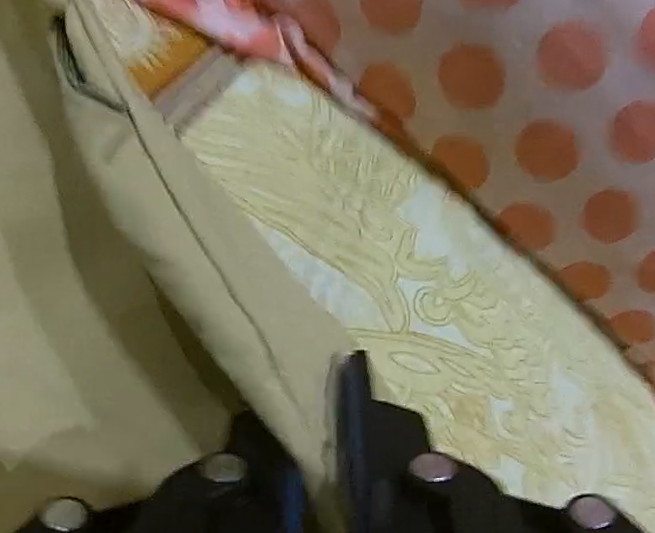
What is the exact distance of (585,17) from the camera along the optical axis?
0.560 ft

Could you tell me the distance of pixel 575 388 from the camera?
20.4cm

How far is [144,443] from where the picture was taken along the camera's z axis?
11.3 centimetres

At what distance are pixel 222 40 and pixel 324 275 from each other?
0.327ft

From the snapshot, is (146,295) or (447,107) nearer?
(146,295)

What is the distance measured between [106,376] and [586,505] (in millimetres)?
106

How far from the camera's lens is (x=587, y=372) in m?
0.21

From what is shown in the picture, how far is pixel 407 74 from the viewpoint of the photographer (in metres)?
0.21

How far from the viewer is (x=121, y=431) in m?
0.11

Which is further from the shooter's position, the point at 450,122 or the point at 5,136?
the point at 450,122

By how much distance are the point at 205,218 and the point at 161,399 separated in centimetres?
4.8

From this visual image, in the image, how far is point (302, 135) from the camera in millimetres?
184

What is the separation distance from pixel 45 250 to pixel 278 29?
0.14m

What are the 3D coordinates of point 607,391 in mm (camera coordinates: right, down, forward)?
(133, 61, 218)

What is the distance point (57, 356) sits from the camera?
11.1 centimetres

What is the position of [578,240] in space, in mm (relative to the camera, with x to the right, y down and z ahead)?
(117, -11, 222)

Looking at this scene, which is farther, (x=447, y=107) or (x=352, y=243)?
(x=447, y=107)

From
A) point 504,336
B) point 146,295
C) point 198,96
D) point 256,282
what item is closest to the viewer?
point 256,282

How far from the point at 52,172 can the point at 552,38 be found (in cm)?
18.6

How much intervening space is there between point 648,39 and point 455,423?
0.550 feet

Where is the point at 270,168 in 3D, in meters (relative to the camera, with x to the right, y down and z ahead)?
(-0.019, -0.032, 0.170)

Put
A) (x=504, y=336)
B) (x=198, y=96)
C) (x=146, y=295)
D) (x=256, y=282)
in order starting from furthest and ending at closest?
(x=504, y=336)
(x=198, y=96)
(x=146, y=295)
(x=256, y=282)

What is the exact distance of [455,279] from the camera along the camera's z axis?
7.54 inches
